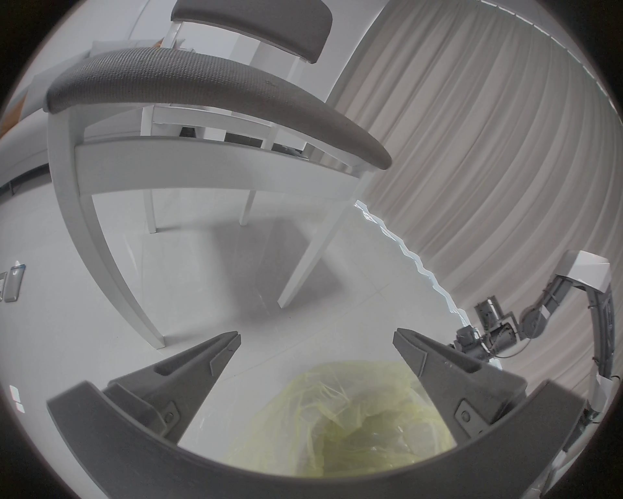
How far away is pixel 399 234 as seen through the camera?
4.217ft

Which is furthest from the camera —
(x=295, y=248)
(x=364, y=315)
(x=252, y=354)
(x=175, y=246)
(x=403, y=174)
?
(x=403, y=174)

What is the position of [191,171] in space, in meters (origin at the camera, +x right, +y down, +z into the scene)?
(-0.095, -0.063, 0.107)

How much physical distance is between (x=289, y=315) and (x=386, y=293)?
494 mm

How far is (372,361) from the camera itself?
0.451m

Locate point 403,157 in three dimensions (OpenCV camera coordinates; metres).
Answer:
(0.735, -0.751, 1.147)

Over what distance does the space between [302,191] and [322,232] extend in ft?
0.415

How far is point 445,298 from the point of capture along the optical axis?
1019 mm

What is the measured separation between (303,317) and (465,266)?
1163mm

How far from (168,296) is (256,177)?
1.329 ft

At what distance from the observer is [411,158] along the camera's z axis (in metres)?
1.076

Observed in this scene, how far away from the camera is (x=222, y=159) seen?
115 mm

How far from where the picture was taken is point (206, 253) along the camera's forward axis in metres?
0.477

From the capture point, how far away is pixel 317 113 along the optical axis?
11.1cm

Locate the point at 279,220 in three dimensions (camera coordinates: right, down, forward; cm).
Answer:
(-15.3, -14.5, 78.4)

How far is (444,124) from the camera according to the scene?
85.7 cm

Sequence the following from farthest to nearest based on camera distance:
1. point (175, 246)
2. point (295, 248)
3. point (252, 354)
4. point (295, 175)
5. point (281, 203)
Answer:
1. point (281, 203)
2. point (295, 248)
3. point (175, 246)
4. point (252, 354)
5. point (295, 175)

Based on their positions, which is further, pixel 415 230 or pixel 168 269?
pixel 415 230

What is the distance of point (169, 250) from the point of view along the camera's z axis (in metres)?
0.417

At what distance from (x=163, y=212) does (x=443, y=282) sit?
165.1cm

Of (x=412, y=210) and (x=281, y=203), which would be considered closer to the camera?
(x=281, y=203)

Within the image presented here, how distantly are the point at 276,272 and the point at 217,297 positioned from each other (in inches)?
8.21

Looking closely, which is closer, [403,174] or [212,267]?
[212,267]
